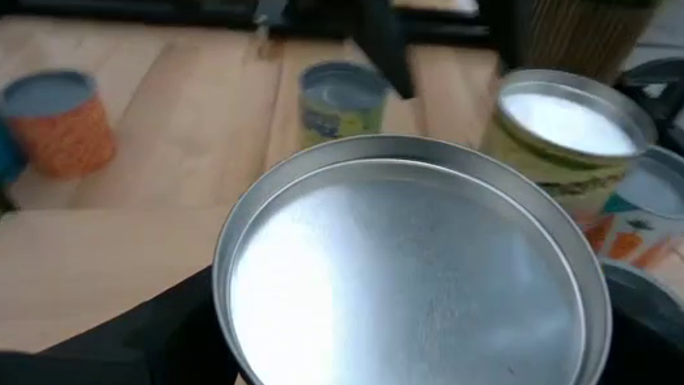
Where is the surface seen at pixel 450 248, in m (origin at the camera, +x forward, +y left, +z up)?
(0.091, -0.024, -0.012)

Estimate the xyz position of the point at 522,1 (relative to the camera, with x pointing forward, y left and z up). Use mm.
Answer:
(235, -102, 107)

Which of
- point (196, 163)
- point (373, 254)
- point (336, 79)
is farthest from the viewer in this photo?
point (196, 163)

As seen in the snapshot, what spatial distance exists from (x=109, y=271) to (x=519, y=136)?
0.693 feet

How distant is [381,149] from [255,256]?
3.9cm

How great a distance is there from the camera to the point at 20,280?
21.5cm

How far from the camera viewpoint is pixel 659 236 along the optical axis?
0.675 feet

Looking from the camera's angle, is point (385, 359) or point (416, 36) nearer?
point (385, 359)

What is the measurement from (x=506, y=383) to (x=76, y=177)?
34.7cm

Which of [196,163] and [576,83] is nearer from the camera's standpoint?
[576,83]

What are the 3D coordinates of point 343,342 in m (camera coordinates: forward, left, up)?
(0.080, 0.000, -0.028)

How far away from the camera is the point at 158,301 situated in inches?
2.91

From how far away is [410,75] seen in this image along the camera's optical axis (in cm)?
21.6

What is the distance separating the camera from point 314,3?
22.5 centimetres

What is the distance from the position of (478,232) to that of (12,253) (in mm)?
243

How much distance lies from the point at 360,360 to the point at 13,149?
1.160 ft

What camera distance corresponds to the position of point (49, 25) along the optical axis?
1.611ft

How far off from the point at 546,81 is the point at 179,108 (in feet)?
1.049

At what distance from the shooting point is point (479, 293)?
0.086 meters

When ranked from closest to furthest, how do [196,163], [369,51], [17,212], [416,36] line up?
[369,51]
[17,212]
[196,163]
[416,36]

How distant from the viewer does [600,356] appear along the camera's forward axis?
72 millimetres

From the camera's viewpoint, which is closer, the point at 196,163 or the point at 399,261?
the point at 399,261

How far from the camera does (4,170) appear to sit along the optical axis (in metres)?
0.318
